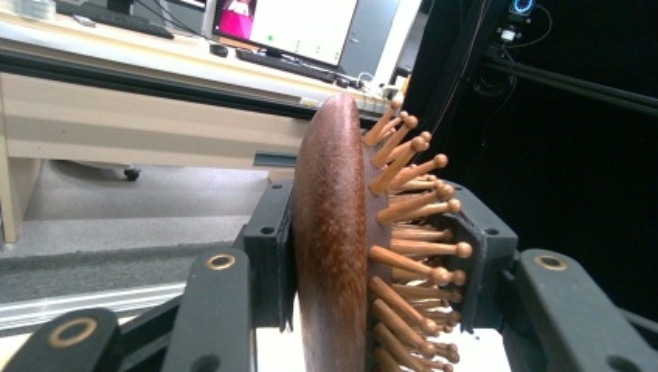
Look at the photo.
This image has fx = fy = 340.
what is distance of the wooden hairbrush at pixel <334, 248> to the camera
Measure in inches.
2.7 in.
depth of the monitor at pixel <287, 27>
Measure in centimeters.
152.4 cm.
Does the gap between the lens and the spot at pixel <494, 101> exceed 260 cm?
Nope.
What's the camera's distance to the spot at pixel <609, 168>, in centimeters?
99.0 cm.
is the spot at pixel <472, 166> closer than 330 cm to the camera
Yep.
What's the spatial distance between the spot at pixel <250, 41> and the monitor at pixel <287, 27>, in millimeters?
182 mm.
